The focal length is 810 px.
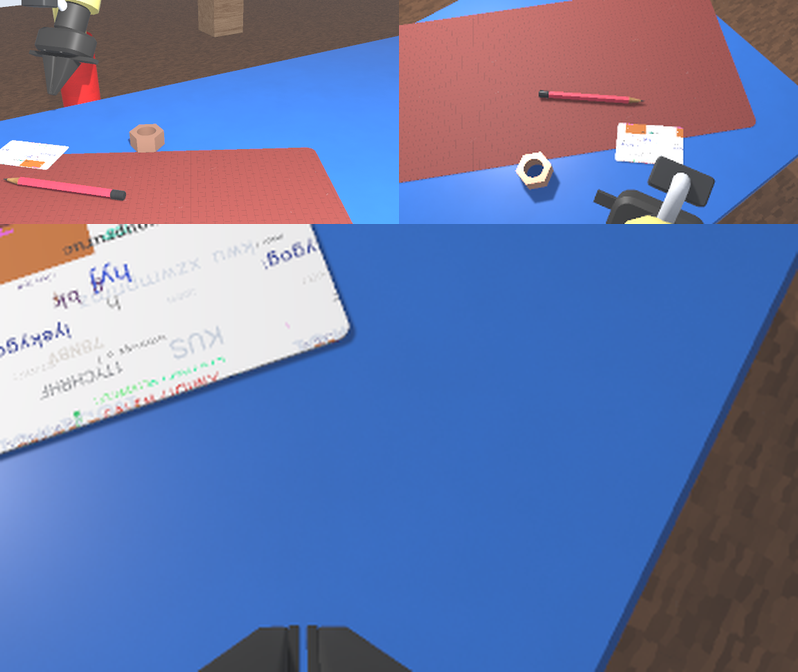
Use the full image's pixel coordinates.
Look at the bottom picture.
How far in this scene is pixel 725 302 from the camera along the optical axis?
0.185m

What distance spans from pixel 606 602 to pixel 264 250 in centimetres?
10.4

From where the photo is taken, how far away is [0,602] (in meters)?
0.155

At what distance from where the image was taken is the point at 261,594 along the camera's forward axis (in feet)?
0.521

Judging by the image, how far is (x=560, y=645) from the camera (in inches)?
6.25

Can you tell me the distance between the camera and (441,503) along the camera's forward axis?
0.548 ft

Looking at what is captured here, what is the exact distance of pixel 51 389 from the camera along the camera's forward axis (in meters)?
0.169

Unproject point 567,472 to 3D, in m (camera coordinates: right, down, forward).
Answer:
(0.034, 0.005, 0.171)

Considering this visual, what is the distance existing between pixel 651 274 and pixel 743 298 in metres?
0.019

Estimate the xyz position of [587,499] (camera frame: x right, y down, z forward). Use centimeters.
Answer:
(3.7, 1.1, 16.9)

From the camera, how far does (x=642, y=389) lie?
0.582 ft

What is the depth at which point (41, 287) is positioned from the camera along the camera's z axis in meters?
0.177

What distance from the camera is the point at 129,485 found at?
16.5cm

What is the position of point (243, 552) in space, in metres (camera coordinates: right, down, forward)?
(-0.031, 0.021, 0.161)
